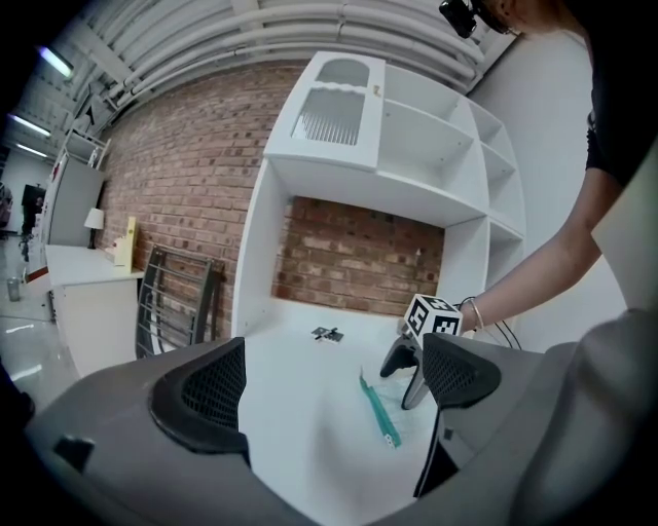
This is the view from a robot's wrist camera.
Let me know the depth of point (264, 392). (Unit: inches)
About 8.8 inches.
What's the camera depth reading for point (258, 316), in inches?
About 19.7 inches.
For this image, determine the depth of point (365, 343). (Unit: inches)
About 19.7 inches.
